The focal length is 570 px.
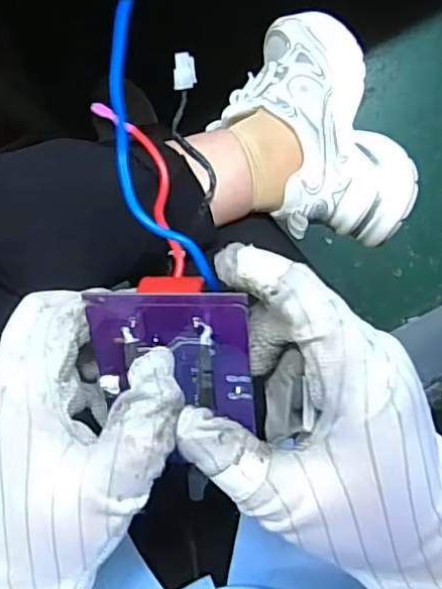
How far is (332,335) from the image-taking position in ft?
0.666

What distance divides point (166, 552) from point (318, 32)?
18.31 inches

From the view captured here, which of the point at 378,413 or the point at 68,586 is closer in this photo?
the point at 378,413

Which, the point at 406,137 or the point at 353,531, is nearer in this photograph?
the point at 353,531

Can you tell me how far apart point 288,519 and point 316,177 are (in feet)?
1.091

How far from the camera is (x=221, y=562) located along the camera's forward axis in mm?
348

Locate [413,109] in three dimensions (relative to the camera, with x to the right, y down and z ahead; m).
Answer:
(0.340, -0.332, 1.032)

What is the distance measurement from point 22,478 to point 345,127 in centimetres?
42.2

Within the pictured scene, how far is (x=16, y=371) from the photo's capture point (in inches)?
8.55

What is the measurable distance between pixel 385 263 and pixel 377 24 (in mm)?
511

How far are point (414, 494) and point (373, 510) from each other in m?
0.016

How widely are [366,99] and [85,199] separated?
0.773 meters

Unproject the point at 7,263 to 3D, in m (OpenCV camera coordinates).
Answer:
(-0.147, -0.021, 0.383)

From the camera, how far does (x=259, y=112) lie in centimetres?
50.2

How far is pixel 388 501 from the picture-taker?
0.704 feet

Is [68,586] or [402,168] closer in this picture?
[68,586]

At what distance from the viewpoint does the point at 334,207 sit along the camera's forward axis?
0.501m

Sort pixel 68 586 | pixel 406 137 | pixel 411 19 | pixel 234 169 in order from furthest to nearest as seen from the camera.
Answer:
1. pixel 411 19
2. pixel 406 137
3. pixel 234 169
4. pixel 68 586

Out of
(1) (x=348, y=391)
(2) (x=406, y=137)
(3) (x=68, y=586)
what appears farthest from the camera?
(2) (x=406, y=137)

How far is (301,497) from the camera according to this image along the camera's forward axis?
214mm

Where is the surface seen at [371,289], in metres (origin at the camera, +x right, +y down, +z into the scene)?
(0.262, -0.014, 1.061)

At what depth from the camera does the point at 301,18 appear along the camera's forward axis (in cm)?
56.0

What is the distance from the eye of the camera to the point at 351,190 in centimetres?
49.8
